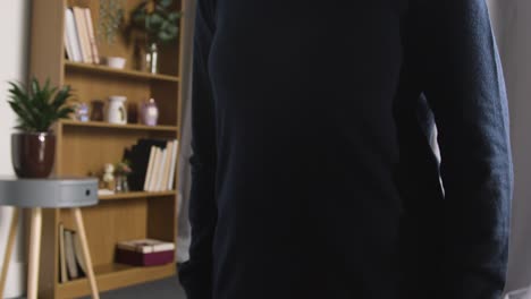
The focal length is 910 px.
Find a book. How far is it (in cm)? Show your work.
Location: (62, 256)
Edges: (60, 223), (62, 282)
Apparent size = sqrt((62 - 60)^2 + (282 - 223)^2) = 59 px
Actual size: about 25.0 cm
Distance = focal length * actual size / apparent size = 910 * 25.0 / 59 = 385.6 cm
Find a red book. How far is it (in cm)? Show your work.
Location: (144, 257)
Edges: (116, 257), (174, 258)
Apparent size = sqrt((174 - 116)^2 + (258 - 257)^2) = 58 px
Actual size: about 27.1 cm
Distance = focal length * actual size / apparent size = 910 * 27.1 / 58 = 425.2 cm
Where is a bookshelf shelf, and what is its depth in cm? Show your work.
Location: (117, 126)
Edges: (60, 122), (177, 129)
Apparent size = sqrt((177 - 60)^2 + (129 - 122)^2) = 117 px
Actual size: about 50.5 cm
Distance = focal length * actual size / apparent size = 910 * 50.5 / 117 = 392.8 cm
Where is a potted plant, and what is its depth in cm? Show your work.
Location: (36, 126)
Edges: (30, 177), (47, 80)
Apparent size = sqrt((47 - 30)^2 + (177 - 80)^2) = 98 px
Actual size: about 38.0 cm
Distance = focal length * actual size / apparent size = 910 * 38.0 / 98 = 352.9 cm
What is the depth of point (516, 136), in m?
3.474
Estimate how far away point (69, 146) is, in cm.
411.3
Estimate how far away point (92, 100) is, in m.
4.193
